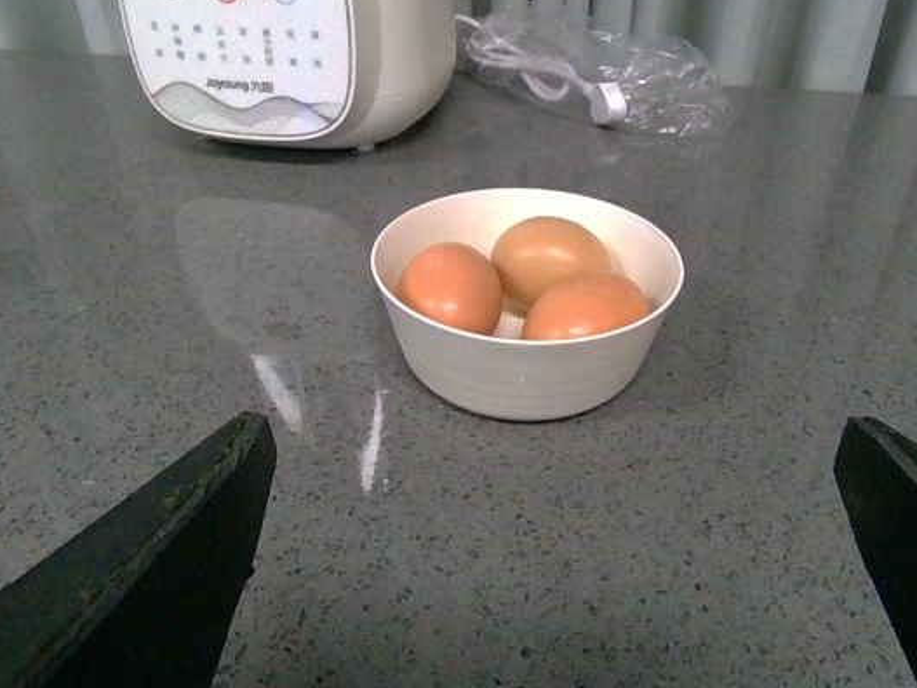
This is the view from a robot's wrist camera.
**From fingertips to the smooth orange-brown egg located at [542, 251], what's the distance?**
It measures 18.3 centimetres.

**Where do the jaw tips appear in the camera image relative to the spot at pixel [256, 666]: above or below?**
In the camera image, the jaw tips are above the spot at pixel [256, 666].

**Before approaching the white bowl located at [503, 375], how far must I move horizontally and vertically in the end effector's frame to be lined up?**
The sideways and vertical offset from the gripper's axis to the white bowl located at [503, 375] is 0.3 centimetres left and 7.1 centimetres down.

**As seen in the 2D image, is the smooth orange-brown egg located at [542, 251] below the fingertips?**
No.

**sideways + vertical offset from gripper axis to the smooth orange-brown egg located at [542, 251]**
It's 1.4 centimetres right and 6.1 centimetres down in the gripper's frame.

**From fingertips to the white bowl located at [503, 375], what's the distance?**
It measures 12.7 centimetres.

